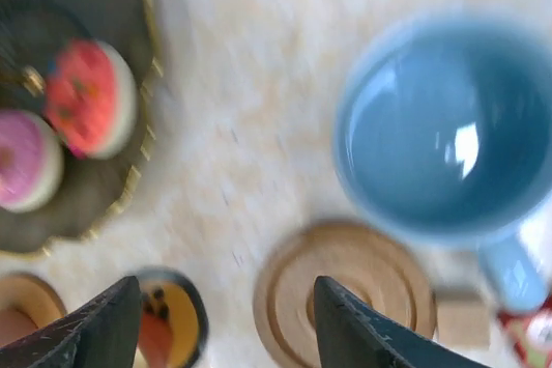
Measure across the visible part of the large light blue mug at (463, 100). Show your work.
Real span ≈ 8.9 cm
Opposite edges: (434, 243), (481, 17)
Span in pixels = sqrt((481 - 434)^2 + (243 - 17)^2) = 231 px
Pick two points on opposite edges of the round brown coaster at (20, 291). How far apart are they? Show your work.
Real span ≈ 3.2 cm
Opposite edges: (22, 311), (32, 274)
Span in pixels = sqrt((32 - 22)^2 + (311 - 274)^2) = 38 px
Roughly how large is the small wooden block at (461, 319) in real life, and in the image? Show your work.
Real span ≈ 2.7 cm
Opposite edges: (437, 319), (491, 321)
Span in pixels = sqrt((491 - 437)^2 + (321 - 319)^2) = 54 px
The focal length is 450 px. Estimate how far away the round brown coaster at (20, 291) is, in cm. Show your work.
Distance from the camera = focal length * real span / span in pixels = 450 * 3.2 / 38 = 37.9 cm
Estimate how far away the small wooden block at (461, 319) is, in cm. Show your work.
Distance from the camera = focal length * real span / span in pixels = 450 * 2.7 / 54 = 22.5 cm
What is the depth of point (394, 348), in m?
0.086
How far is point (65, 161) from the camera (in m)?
0.316
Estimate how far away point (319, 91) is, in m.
0.269
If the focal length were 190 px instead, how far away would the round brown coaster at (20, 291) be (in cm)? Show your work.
Distance from the camera = focal length * real span / span in pixels = 190 * 3.2 / 38 = 16.0 cm
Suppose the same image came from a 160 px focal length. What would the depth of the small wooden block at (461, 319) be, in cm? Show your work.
Distance from the camera = focal length * real span / span in pixels = 160 * 2.7 / 54 = 8.0 cm
